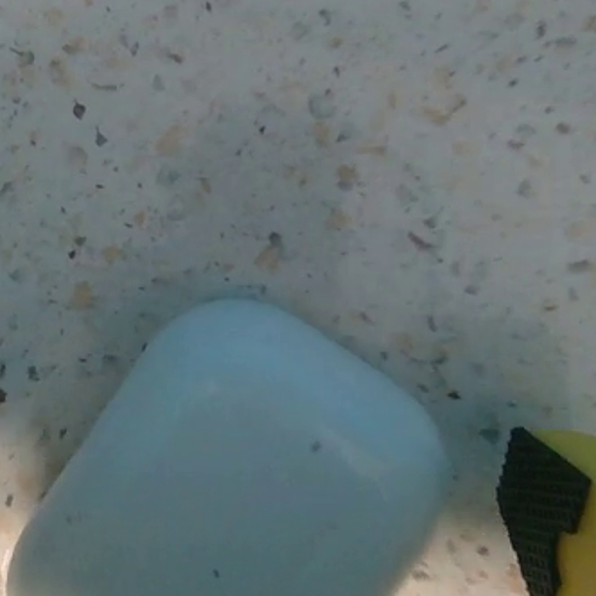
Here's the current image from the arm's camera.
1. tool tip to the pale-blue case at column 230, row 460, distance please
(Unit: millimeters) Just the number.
8
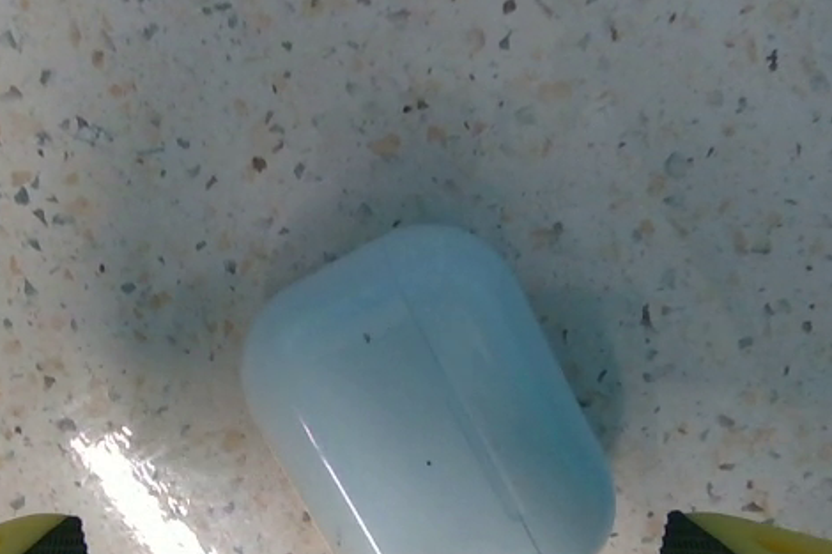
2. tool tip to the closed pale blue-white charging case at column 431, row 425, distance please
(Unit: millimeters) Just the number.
18
